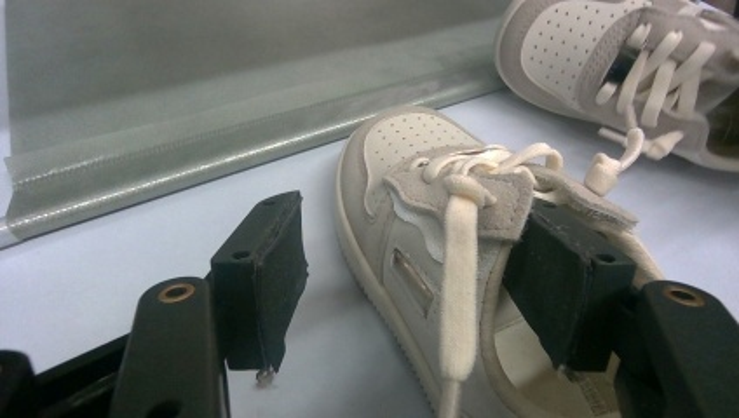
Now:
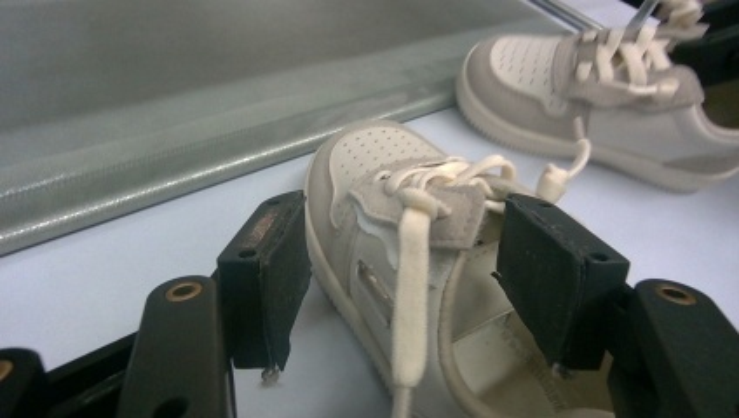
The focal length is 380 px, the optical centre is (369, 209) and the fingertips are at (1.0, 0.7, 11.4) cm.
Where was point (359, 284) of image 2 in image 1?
[394, 273]
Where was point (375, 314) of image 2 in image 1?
[411, 303]
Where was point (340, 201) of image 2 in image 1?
[375, 188]
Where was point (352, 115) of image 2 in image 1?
[386, 101]
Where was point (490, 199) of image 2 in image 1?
[535, 189]
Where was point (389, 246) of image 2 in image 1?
[427, 234]
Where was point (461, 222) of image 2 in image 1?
[506, 211]
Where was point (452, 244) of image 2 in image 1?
[497, 234]
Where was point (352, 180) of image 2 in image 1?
[388, 166]
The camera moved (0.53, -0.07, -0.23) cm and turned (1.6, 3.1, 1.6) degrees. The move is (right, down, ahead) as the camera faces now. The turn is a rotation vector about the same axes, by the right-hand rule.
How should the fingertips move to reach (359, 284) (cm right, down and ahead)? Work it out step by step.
Match in image 1: (394, 273)
Lens distortion: small
Corrected for the turn = (394, 273) rotated by (-1.6, -3.1, -1.6) degrees = (375, 283)
Shift in x = 375 - 359 = 16 px
Pixels from centre = 375 - 369 = 6 px
Depth = (focal length · move right - pixels from centre · move ahead) / shift = (380 · 0.53 - 6 · (-0.23)) / 16 = (201.4 - (-1.38)) / 16 = 202.78 / 16 = 12.7 cm
Right of the camera = (x - centre x) · depth / focal length = (359 - 369) · 12.7 / 380 = -0.3 cm
Down from the camera = (y - centre y) · depth / focal length = (284 - 209) · 12.7 / 380 = 2.5 cm
Offset = (right, down, depth) - fingertips = (-0.3, 2.5, 12.7) - (1.0, 0.7, 11.4) = (-1.3, 1.8, 1.3) cm
Would closing now pinch that exact spot? no
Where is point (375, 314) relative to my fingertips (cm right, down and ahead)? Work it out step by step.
Match in image 1: (411, 303)
Lens distortion: small
Corrected for the turn = (411, 303) rotated by (-1.6, -3.1, -1.6) degrees = (393, 313)
Shift in x = 393 - 375 = 18 px
Pixels from centre = 393 - 369 = 24 px
Depth = (focal length · move right - pixels from centre · move ahead) / shift = (380 · 0.53 - 24 · (-0.23)) / 18 = (201.4 - (-5.52)) / 18 = 206.92 / 18 = 11.5 cm
Right of the camera = (x - centre x) · depth / focal length = (375 - 369) · 11.5 / 380 = 0.2 cm
Down from the camera = (y - centre y) · depth / focal length = (314 - 209) · 11.5 / 380 = 3.2 cm
Offset = (right, down, depth) - fingertips = (0.2, 3.2, 11.5) - (1.0, 0.7, 11.4) = (-0.8, 2.5, 0.1) cm
Would closing now pinch that exact spot? no
